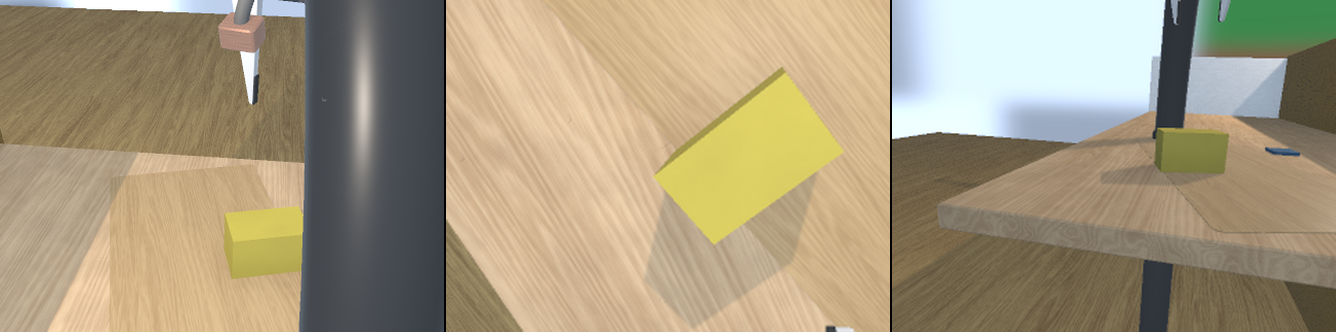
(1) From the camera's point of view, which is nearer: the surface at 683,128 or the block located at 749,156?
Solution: the block located at 749,156
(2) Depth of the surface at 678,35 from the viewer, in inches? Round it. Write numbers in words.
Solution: twelve inches
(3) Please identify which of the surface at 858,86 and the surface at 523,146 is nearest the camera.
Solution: the surface at 858,86
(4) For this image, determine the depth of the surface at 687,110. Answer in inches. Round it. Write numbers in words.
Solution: thirteen inches
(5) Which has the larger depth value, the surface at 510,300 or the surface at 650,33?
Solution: the surface at 510,300
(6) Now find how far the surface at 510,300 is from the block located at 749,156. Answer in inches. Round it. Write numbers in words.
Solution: eleven inches
